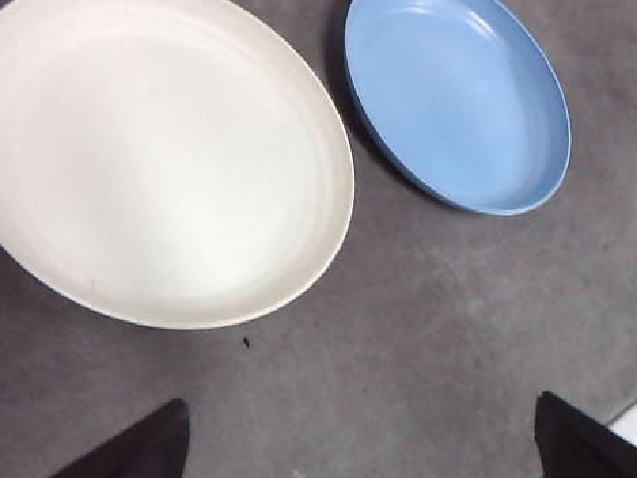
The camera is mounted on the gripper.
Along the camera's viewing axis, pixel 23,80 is 32.1 cm out.
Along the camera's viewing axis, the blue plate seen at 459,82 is 47.5 cm out.
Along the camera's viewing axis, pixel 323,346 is 35.1 cm out.
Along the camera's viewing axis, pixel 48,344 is 29.1 cm out.
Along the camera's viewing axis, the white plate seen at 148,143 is 34.5 cm out.
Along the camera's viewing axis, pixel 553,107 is 49.2 cm out.
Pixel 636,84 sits 59.5 cm from the camera.
